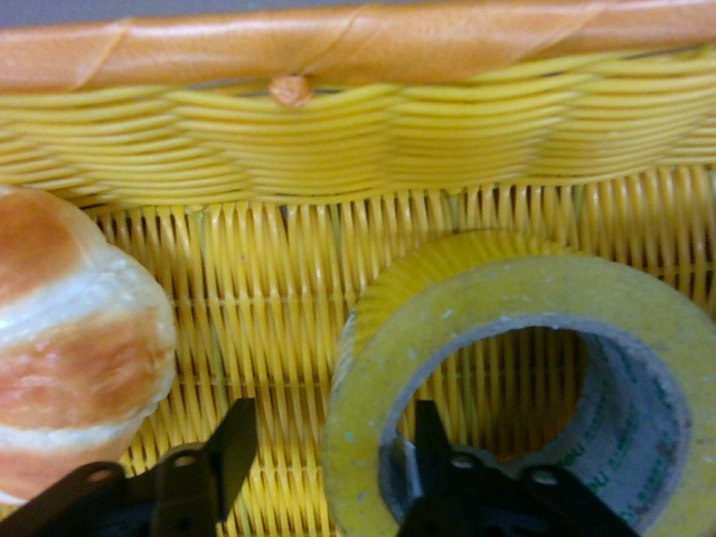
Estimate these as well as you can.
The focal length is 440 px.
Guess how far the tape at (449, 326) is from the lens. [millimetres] 107 mm
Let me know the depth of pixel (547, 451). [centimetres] 16.4 cm
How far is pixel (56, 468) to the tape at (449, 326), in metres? 0.116 m
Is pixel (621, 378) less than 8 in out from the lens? yes
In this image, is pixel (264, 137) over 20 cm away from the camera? no
